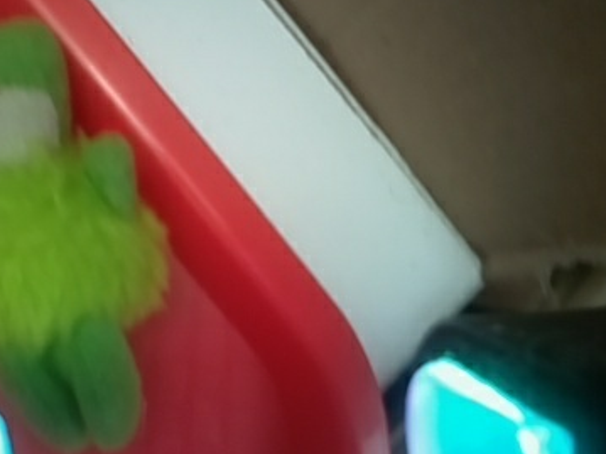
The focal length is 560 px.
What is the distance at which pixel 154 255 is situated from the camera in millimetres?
95

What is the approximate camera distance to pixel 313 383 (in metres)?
0.119

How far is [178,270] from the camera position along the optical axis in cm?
11.9

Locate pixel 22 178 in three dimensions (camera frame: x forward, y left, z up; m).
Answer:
(0.081, 0.043, 0.007)

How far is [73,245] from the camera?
0.271 ft

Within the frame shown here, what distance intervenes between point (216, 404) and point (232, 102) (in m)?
0.070

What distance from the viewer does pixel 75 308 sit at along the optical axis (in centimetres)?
8.3

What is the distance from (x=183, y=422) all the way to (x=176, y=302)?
2.6cm

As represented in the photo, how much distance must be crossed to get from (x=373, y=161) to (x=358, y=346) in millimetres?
51

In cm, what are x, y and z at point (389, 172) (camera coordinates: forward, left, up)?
(14.9, -2.2, 1.4)

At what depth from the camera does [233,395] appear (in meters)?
0.123

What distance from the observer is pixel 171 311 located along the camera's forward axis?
0.119 meters

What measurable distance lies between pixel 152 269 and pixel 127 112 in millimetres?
31

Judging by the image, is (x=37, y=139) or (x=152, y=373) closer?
(x=37, y=139)

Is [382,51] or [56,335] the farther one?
[382,51]

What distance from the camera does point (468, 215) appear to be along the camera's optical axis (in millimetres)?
147

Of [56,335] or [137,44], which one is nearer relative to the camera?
[56,335]

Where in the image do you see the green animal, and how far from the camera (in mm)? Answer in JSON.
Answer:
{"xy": [22, 250], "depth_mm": 79}
